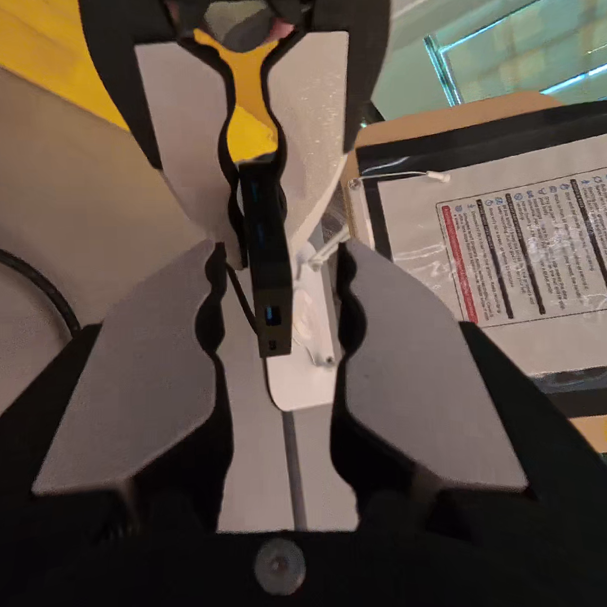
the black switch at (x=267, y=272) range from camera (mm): 133
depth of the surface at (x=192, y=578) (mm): 52
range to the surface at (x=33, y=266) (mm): 266
